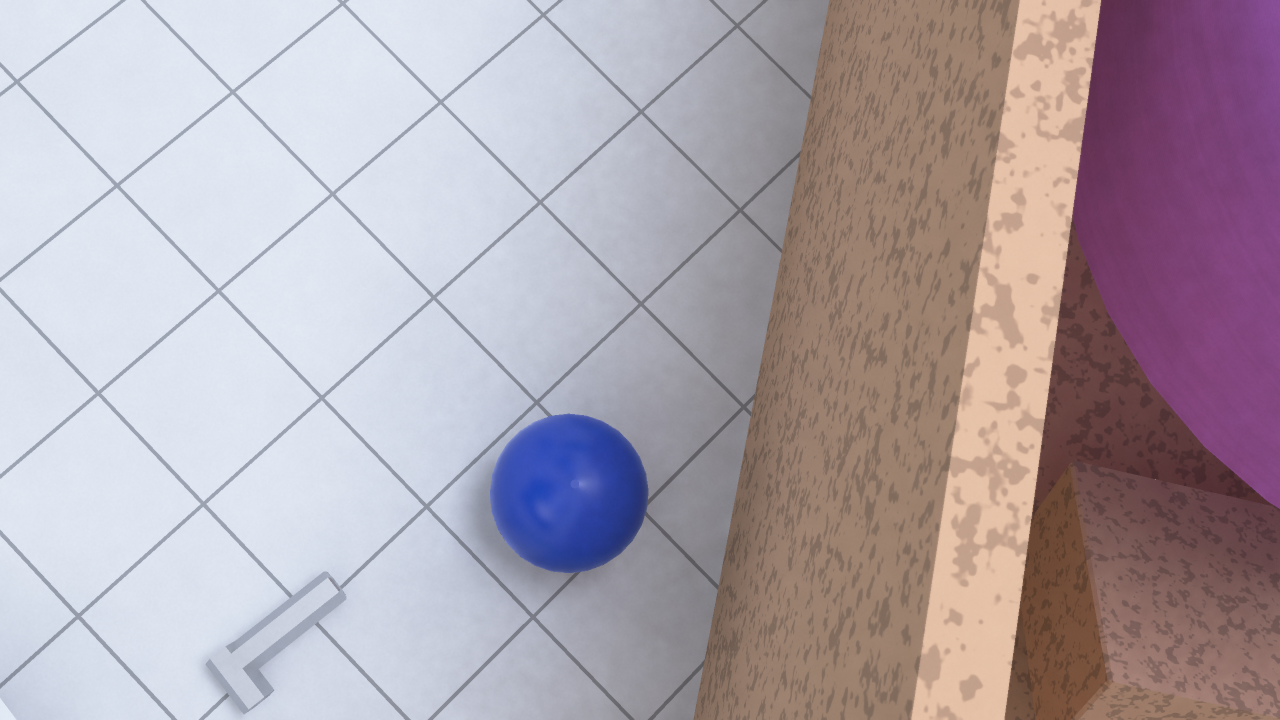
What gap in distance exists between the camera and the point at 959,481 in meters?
0.179

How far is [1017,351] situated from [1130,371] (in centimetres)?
20.1

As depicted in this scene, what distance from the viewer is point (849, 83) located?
1.050ft

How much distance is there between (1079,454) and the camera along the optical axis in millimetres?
359

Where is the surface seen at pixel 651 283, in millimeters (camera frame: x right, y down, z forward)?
(3, -21, 358)

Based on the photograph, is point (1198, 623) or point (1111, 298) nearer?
point (1111, 298)

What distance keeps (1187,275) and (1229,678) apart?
0.343 feet

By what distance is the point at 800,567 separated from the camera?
10.02 inches

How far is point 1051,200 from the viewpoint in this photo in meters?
0.190

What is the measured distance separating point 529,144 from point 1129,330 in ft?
0.567

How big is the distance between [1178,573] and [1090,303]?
3.62 inches

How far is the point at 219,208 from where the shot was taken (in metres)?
0.347

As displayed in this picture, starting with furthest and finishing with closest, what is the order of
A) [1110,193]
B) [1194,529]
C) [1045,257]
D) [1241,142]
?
[1194,529], [1110,193], [1241,142], [1045,257]

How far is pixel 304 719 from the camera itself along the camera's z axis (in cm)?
32.3

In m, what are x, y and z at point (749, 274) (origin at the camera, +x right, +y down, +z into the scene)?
(0.031, -0.024, 0.362)

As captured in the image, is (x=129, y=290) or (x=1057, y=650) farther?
(x=129, y=290)

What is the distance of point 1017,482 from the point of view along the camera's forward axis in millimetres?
180
